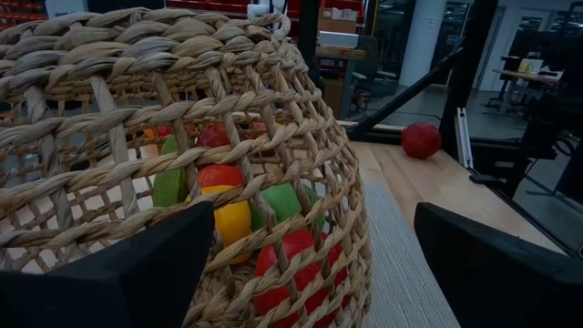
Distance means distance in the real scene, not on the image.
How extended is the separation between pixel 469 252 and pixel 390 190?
44.5 centimetres

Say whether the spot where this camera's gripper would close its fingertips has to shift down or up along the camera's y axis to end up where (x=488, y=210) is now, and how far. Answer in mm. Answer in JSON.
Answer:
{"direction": "down", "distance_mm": 53}

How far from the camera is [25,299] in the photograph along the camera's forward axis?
3.8cm

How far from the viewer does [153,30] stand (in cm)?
13.6

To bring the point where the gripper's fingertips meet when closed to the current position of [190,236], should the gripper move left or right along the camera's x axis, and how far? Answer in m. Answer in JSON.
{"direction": "left", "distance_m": 0.040}

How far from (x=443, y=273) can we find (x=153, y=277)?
3.28 inches

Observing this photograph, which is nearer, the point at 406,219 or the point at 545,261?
the point at 545,261

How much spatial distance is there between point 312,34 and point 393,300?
0.568 meters

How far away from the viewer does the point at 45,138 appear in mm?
112

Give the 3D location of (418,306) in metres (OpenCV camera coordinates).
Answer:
(0.123, 0.138, 0.289)

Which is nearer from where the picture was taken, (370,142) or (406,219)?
(406,219)

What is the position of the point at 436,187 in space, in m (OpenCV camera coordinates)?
(0.263, 0.037, 0.541)

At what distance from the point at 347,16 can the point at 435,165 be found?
10.341 ft

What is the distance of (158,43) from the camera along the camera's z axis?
0.415ft

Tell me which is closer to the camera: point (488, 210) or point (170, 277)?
point (170, 277)

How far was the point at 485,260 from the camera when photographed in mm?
75

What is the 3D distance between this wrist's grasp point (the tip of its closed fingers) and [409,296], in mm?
245

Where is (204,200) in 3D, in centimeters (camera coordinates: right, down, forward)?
(-3.2, 1.2, 10.4)

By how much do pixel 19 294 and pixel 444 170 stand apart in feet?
2.240

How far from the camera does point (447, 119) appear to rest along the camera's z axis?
27.48 inches

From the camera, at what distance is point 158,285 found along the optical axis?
0.070 meters

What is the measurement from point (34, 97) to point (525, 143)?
0.940m

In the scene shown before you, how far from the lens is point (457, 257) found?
0.279 feet

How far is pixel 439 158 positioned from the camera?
69.1cm

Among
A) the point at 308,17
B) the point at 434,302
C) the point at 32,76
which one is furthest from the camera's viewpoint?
the point at 308,17

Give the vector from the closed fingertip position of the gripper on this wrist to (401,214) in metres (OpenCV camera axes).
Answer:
(0.150, 0.052, 0.330)

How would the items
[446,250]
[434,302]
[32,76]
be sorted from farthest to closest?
[434,302] > [32,76] > [446,250]
